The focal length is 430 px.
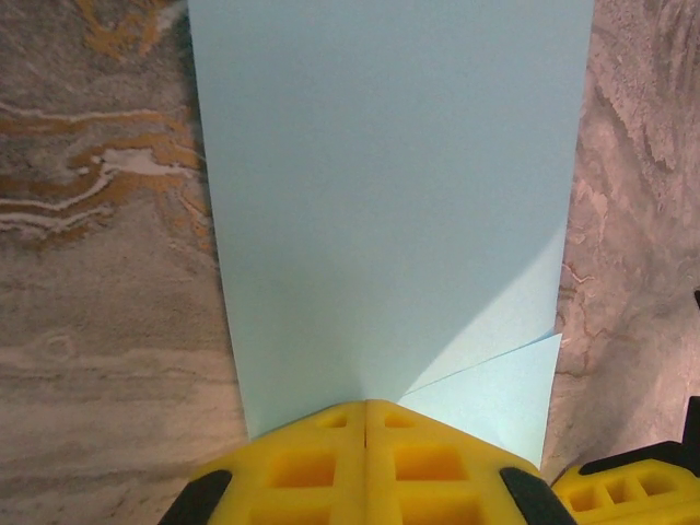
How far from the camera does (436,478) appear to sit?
0.072 m

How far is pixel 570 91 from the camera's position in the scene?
0.124 meters

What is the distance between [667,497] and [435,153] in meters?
0.138

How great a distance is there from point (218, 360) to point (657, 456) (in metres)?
0.166

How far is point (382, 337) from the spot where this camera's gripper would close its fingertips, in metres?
0.019

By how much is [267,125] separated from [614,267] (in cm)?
14.8

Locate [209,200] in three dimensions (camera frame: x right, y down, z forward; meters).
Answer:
(-0.023, -0.010, 0.067)

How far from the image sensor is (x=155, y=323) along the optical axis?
0.214ft

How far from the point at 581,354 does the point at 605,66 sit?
0.099m

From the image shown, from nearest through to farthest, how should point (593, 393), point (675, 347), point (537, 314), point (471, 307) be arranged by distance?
point (471, 307) → point (537, 314) → point (593, 393) → point (675, 347)

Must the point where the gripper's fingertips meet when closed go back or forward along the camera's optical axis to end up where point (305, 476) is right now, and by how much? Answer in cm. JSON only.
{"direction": "back", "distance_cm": 2.1}

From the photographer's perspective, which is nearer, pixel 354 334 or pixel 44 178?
pixel 44 178

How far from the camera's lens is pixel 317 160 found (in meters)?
0.077

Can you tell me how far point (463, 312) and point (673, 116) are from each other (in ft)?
0.460

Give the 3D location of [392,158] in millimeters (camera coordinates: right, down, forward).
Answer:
(7, -21, 87)

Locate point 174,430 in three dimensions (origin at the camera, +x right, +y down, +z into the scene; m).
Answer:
(-0.030, 0.027, 0.070)

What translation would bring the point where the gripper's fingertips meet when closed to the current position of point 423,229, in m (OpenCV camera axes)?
(0.014, -0.043, 0.003)

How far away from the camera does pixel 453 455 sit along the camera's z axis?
69 millimetres

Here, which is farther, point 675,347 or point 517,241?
point 675,347

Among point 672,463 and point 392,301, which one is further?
point 672,463

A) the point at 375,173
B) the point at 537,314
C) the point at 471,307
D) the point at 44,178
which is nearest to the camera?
the point at 44,178

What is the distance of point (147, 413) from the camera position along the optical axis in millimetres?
67

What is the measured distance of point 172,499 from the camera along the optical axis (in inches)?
2.82

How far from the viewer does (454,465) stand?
0.225ft

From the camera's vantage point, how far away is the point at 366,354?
0.303 feet

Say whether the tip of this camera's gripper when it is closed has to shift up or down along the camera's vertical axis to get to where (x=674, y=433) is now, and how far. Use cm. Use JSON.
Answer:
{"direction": "down", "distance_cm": 6.6}

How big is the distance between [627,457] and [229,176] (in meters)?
0.174
